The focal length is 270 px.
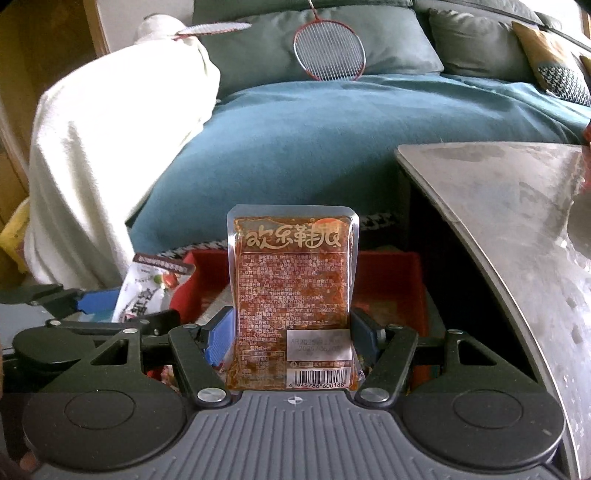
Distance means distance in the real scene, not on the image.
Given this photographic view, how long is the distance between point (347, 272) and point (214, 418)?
0.335 ft

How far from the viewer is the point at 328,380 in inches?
5.00

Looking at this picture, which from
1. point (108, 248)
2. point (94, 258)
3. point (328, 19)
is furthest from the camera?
point (328, 19)

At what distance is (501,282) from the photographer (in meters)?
0.139

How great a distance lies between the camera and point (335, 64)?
2.094ft

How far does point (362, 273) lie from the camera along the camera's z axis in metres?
0.300

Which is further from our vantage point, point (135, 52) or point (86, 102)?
point (135, 52)

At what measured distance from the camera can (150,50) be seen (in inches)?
14.64

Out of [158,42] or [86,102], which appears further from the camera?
[158,42]

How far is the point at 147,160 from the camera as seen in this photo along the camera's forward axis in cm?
35.9

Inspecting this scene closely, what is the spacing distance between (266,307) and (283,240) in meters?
0.036

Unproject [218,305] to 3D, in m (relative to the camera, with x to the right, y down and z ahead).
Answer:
(-0.091, 0.067, 0.311)

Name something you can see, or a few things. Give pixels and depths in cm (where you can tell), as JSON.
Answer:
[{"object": "silver pouch", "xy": [151, 288], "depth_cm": 21.6}, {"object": "clear reddish-brown snack pack", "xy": [294, 291]}, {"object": "red box", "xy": [384, 281], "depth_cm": 30.1}]

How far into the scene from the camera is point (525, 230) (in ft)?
0.532

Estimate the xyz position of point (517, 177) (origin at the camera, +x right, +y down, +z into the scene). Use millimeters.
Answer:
(234, -75, 213)

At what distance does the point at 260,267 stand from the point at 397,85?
0.606 metres

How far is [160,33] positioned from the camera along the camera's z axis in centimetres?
53.1

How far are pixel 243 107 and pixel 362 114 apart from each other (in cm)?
32.9
